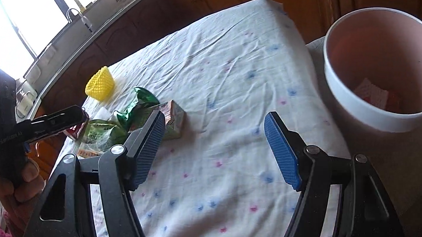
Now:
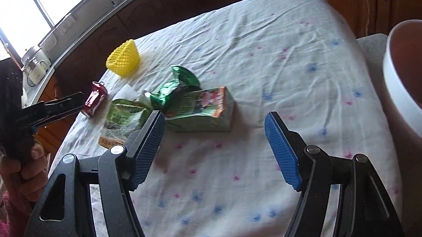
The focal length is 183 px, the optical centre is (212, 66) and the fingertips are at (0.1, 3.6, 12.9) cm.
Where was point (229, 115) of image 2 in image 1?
[179, 124]
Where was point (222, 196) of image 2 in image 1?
[175, 192]
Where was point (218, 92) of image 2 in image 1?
[168, 105]
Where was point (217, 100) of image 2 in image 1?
[166, 111]
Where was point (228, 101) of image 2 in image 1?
[177, 112]
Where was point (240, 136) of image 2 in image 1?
[187, 141]
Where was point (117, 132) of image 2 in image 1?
[93, 146]
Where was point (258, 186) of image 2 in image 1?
[202, 181]
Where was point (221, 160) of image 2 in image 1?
[174, 162]
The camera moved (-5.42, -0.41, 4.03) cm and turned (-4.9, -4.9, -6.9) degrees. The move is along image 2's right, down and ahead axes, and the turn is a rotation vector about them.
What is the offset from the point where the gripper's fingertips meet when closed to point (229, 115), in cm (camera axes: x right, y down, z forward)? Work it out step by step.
Same point in image 1: (179, 124)
Lens distortion: too large to triangulate
Depth by eye ~ 21.2 cm
Right of the camera ~ 2.0 cm
Down from the camera ~ 5.9 cm
Offset = (right, down, depth) - fingertips = (2.0, 5.9, 21.2) - (0.1, 3.6, 12.9) = (1.9, 2.3, 8.3) cm
Is that point where the fingertips would close? no
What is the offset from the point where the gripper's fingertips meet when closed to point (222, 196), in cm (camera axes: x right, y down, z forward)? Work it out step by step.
Same point in image 1: (175, 192)
Lens distortion: too large to triangulate
Depth by eye ~ 14.7 cm
Right of the camera ~ 0.9 cm
Down from the camera ~ 13.0 cm
Offset = (right, down, depth) - fingertips = (0.9, 13.0, 14.7) - (0.1, 3.6, 12.9) = (0.8, 9.4, 1.8) cm
Is that point where the fingertips would close? no
